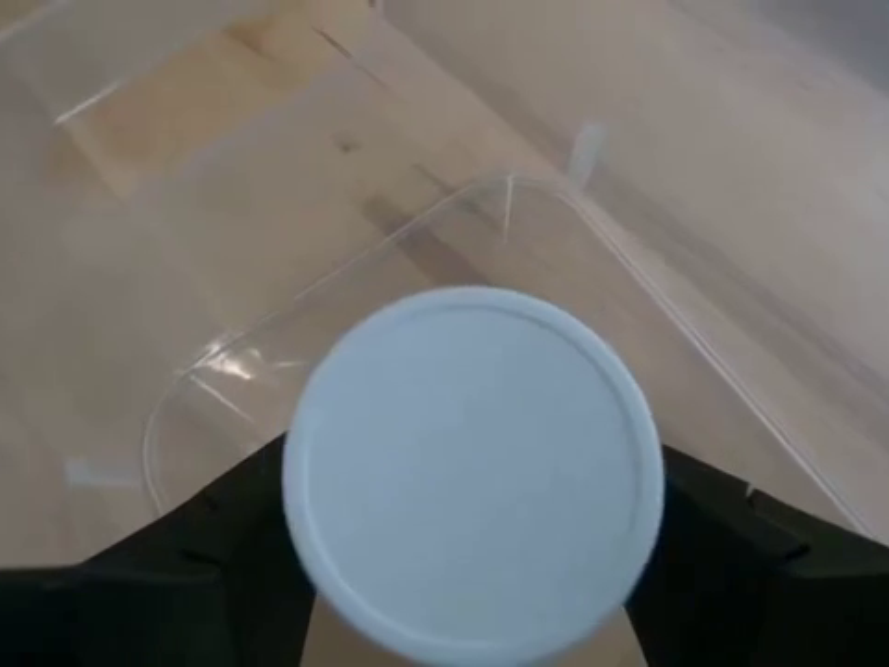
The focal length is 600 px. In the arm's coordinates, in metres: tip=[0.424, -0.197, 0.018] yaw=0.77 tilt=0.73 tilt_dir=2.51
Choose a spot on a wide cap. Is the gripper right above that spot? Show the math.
Wide cap: at (360, 554)
Going straight down, the gripper lands at: (468, 438)
Gap right in the image ≈ -0.011 m
Gap up in the image ≈ -0.020 m
Image right, in the arm's axes = (cos(yaw), sin(yaw)) = (cos(0.77), sin(0.77)) = (0.718, 0.696)
Image up, in the arm's axes = (-sin(yaw), cos(yaw)) = (-0.696, 0.718)
Move = gap right × image right + gap up × image up = -0.011 × (0.718, 0.696) + (-0.020) × (-0.696, 0.718) = (0.006, -0.022) m
New position = tip + move = (0.424, -0.197) + (0.006, -0.022) = (0.430, -0.219) m
Distance to move = √(0.006² + (-0.022)²) = 0.023 m
Lined up (within 0.02 m)? 0.023 ≥ 0.02, so no
